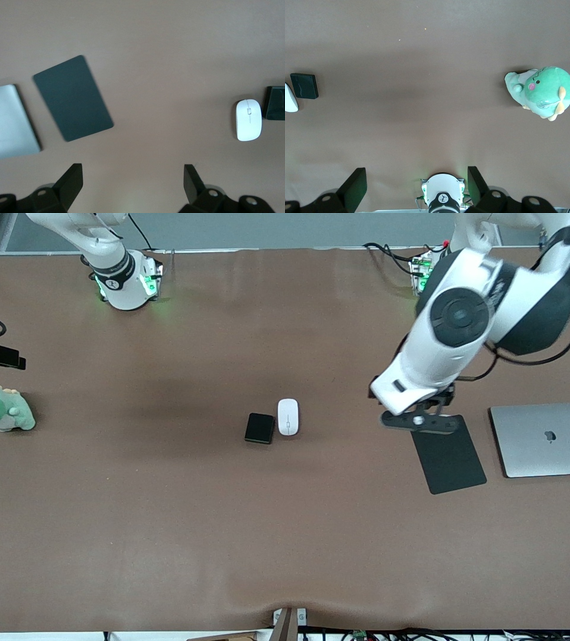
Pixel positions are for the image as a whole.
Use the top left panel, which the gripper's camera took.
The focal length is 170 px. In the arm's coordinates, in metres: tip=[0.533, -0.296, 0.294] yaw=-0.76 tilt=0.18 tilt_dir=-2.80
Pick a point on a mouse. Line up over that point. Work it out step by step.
Mouse: at (248, 119)
Going straight down, the gripper lands at: (148, 104)
Offset right in the picture ~ 0.246 m
Offset up in the picture ~ -0.035 m
Picture right, in the arm's axes = (cos(yaw), sin(yaw)) = (cos(-0.76), sin(-0.76)) = (0.725, -0.689)
Picture up, in the arm's axes = (-sin(yaw), cos(yaw)) = (0.689, 0.725)
Move = offset right * picture right + offset up * picture up = 0.246 * (0.725, -0.689) + (-0.035) * (0.689, 0.725) = (0.154, -0.195) m
Goal = tip + move = (0.533, -0.296) + (0.154, -0.195) = (0.687, -0.491) m
Length of the move = sqrt(0.154**2 + (-0.195)**2) = 0.248 m
Lined up to begin with (within 0.02 m)? 0.248 >= 0.02, so no
